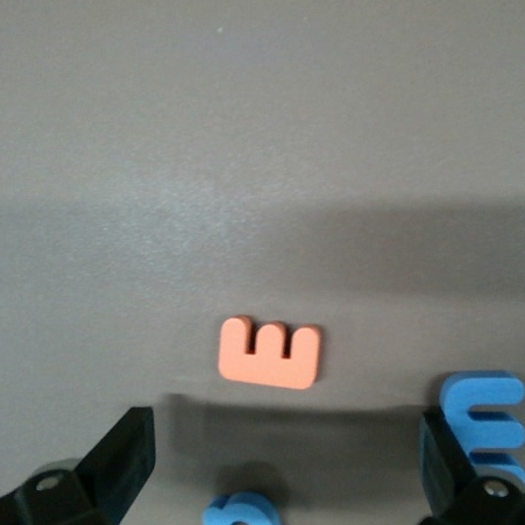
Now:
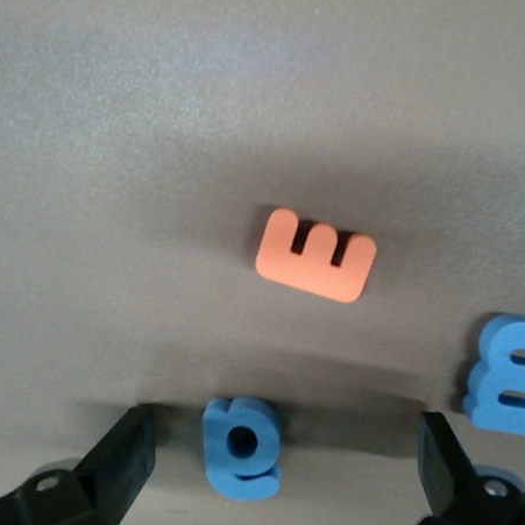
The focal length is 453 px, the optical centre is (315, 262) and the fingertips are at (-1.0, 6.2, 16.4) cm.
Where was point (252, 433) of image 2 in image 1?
out of view
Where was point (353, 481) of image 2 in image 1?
out of view
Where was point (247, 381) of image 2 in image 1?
[238, 475]
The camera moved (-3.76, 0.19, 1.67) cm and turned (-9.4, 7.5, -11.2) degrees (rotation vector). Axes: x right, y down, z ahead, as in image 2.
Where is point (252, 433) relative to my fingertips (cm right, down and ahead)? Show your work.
In image 1: out of view, so can't triangulate
Estimated depth ~ 14.7 cm
Right of the camera = (x - centre x) * depth / focal length = (252 - 315) * 14.7 / 453 = -2.0 cm
Down from the camera = (y - centre y) * depth / focal length = (433 - 262) * 14.7 / 453 = 5.5 cm
Offset = (right, down, depth) - fingertips = (-2.0, 5.5, 14.7) - (-1.0, 6.2, 16.4) = (-1.0, -0.7, -1.7) cm
Would the fingertips close on that exact spot? yes
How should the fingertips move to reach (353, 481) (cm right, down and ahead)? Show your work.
In image 1: out of view, so can't triangulate
Estimated depth ~ 15.4 cm
Right of the camera = (x - centre x) * depth / focal length = (353 - 315) * 15.4 / 453 = 1.3 cm
Down from the camera = (y - centre y) * depth / focal length = (481 - 262) * 15.4 / 453 = 7.4 cm
Offset = (right, down, depth) - fingertips = (1.3, 7.4, 15.4) - (-1.0, 6.2, 16.4) = (2.3, 1.2, -1.0) cm
Would the fingertips close on that exact spot? maybe
